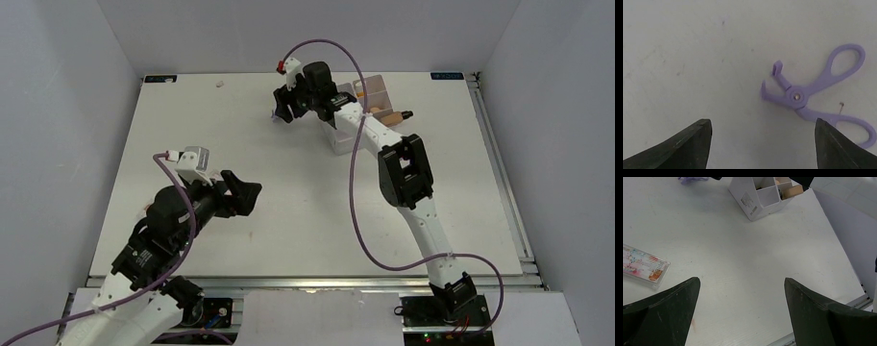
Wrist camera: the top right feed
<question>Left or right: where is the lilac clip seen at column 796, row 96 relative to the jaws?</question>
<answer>Right</answer>
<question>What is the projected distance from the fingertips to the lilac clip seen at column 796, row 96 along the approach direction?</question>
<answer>About 6 cm</answer>
